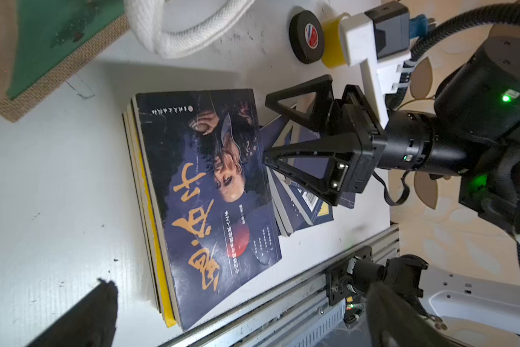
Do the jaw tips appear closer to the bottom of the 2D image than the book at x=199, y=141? Yes.
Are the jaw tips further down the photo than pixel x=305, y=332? No.
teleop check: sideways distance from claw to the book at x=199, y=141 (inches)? It's 1.7 inches left.
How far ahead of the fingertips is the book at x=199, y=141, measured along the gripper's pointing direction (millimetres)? That'd be 174 millimetres.
